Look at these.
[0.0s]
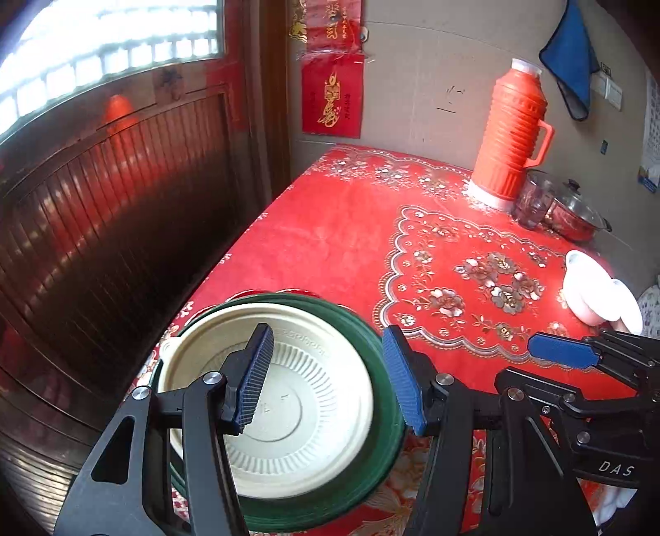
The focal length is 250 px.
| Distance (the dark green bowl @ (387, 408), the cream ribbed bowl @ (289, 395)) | 3 inches |
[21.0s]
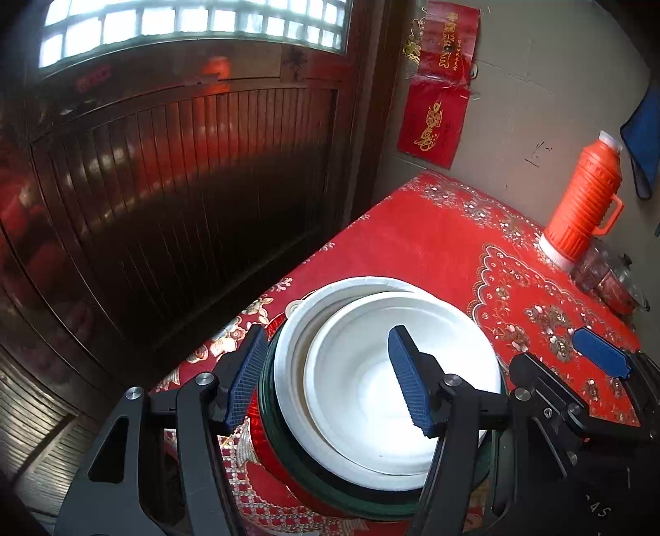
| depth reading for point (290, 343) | 6 inches |
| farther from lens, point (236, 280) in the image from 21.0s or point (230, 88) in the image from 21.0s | Point (236, 280) in the image from 21.0s |
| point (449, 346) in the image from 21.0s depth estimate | 7 inches |
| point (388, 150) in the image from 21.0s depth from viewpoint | 29 inches |
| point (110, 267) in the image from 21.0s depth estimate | 11 inches |
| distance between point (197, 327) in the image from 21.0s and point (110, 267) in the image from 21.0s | 10 inches |
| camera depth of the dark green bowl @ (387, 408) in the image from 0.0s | 5 inches |
